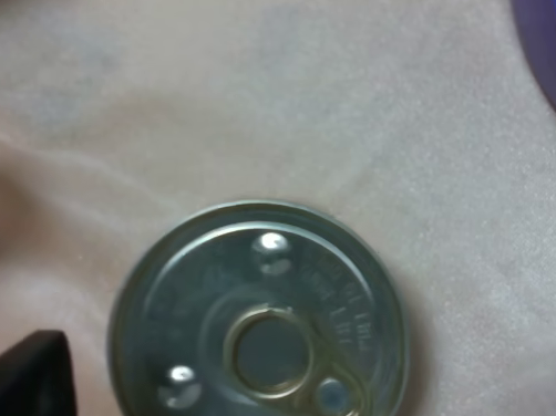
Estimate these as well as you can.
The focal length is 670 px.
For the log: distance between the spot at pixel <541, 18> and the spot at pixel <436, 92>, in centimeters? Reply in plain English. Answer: The distance of the spot at pixel <541, 18> from the spot at pixel <436, 92> is about 3.1 cm.
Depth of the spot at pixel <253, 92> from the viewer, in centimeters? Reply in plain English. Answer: The z-distance from the camera to the spot at pixel <253, 92> is 17.4 cm.
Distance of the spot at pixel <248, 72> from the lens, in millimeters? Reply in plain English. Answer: Relative to the camera, the spot at pixel <248, 72> sits at a depth of 174 mm.
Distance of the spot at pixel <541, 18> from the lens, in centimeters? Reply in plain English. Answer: The spot at pixel <541, 18> is at a depth of 14.9 cm.
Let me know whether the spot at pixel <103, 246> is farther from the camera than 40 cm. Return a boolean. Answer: false
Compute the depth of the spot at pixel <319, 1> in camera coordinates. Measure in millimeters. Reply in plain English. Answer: Along the camera's viewing axis, the spot at pixel <319, 1> is 171 mm out.
